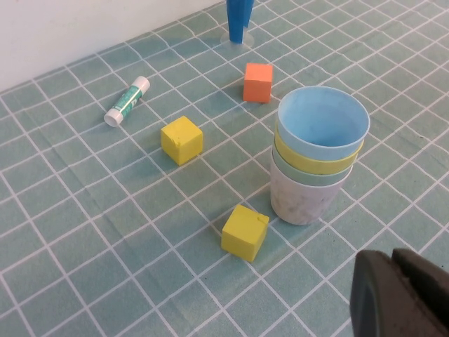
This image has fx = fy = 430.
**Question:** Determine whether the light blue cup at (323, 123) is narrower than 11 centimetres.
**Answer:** yes

